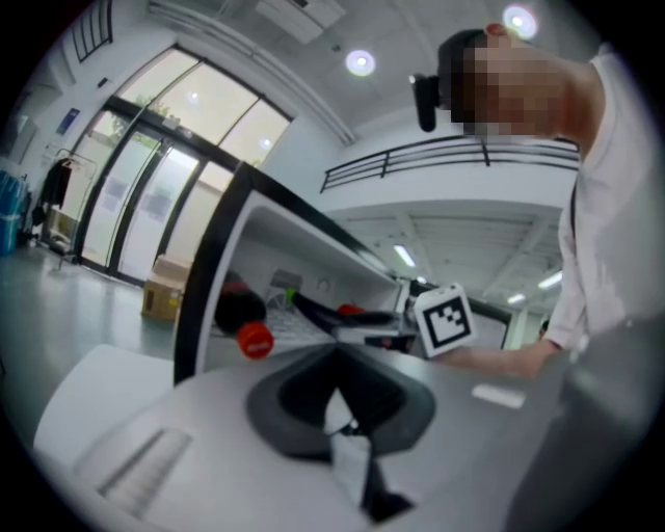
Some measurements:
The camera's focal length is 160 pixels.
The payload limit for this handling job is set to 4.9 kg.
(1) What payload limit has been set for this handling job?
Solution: 4.9 kg
(2) Estimate the true distance between the surface at (x=287, y=244) and the eggplant seen at (x=322, y=311). (Unit: inches)
Solution: 5.3
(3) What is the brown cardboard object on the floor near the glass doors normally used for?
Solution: It is normally used for storing or transporting goods.
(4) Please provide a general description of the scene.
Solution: The photo shows a bright indoor space with tall glass doors on the left and a railed upper level in the background. A white compartment with a dark edge stands open in the centre, holding several items. A person in a light-coloured top stands on the right, with the face obscured by pixelation.
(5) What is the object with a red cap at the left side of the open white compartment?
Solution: A bottle of dark liquid
